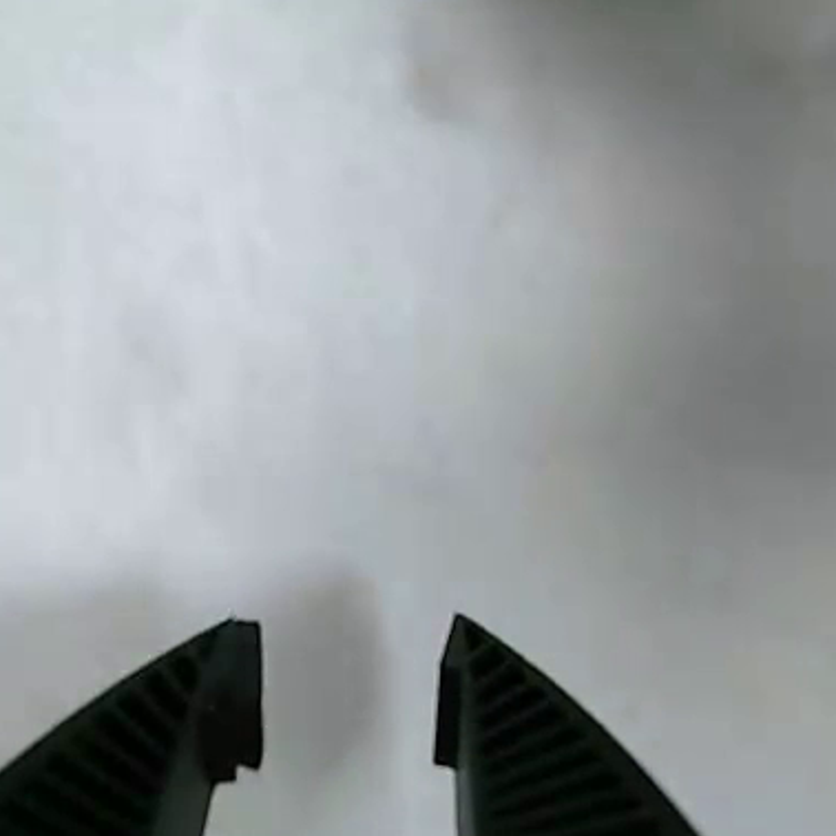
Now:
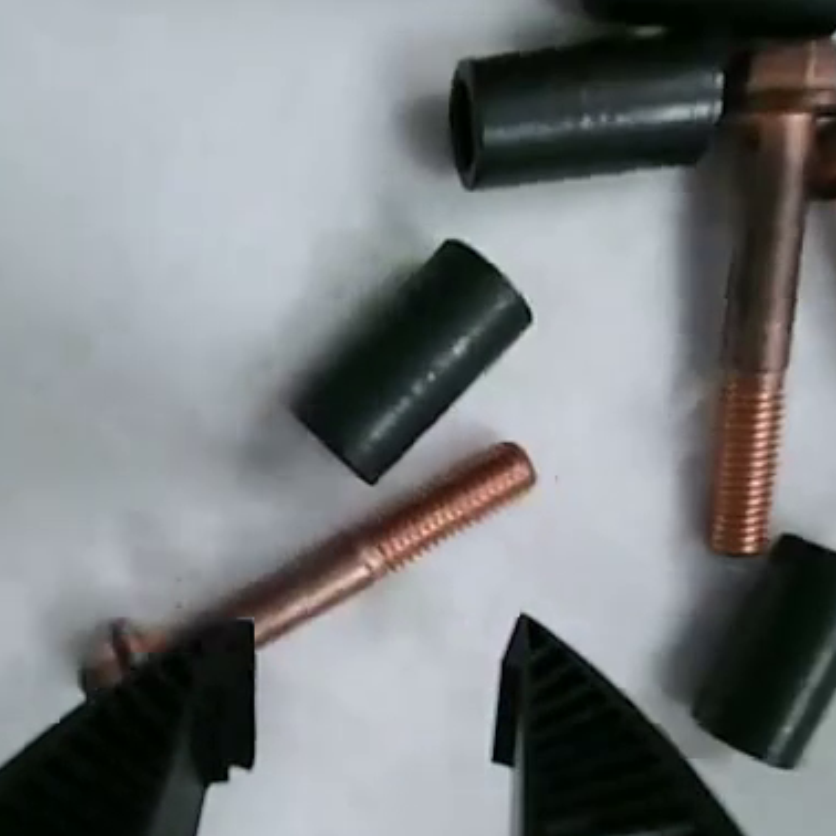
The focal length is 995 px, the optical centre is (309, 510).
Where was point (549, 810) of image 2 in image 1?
on the gripper
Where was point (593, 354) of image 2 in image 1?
out of view
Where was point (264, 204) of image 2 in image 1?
out of view
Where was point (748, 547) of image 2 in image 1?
out of view
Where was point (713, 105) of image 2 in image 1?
out of view
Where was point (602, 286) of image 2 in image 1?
out of view
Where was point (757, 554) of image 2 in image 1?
out of view
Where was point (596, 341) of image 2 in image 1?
out of view
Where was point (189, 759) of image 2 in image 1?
on the gripper
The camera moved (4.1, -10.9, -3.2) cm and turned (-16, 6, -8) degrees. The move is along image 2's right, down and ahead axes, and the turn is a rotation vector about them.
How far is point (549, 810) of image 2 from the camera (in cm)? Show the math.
In image 1: it moves with the camera, so can't triangulate
Depth by eye ≈ 9.4 cm
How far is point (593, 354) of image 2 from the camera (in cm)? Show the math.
In image 1: out of view, so can't triangulate
Depth by eye ≈ 16.3 cm
